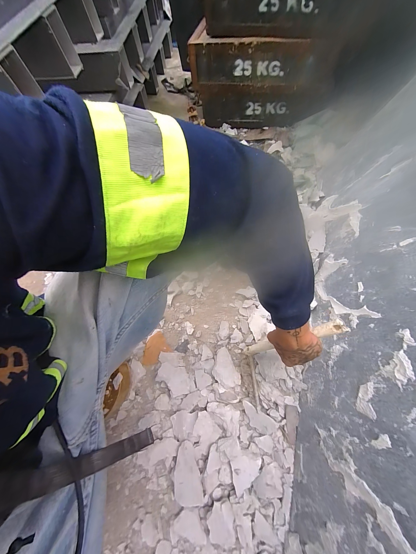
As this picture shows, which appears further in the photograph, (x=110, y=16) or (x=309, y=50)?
(x=110, y=16)

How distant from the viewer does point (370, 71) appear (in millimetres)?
702

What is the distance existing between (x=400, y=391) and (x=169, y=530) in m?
0.507

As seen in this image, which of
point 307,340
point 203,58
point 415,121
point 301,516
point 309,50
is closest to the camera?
point 307,340

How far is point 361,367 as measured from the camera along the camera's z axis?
0.366 m

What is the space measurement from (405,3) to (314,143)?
36.6 cm

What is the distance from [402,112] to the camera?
19.44 inches

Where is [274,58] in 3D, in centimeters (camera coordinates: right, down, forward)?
(23.1, -76.8, 69.4)

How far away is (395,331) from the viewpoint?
0.336m

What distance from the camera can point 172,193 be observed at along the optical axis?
0.124 m

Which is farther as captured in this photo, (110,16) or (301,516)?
(110,16)

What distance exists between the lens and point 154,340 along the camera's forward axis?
54.4cm

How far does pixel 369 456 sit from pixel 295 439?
0.545 feet

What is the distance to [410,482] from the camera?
0.852 feet

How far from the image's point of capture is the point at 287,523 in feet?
1.262

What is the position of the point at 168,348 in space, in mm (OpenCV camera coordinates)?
(-106, 193, 536)

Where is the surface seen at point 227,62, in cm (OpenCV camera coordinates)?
(7.2, -78.6, 72.5)

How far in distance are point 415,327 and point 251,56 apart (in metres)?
0.961

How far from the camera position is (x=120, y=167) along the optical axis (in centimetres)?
10.6

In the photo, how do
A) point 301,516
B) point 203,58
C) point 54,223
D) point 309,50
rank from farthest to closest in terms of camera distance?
point 203,58 → point 309,50 → point 301,516 → point 54,223

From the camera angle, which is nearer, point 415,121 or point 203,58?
point 415,121

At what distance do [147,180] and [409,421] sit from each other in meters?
0.446

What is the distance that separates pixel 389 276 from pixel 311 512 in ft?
1.502
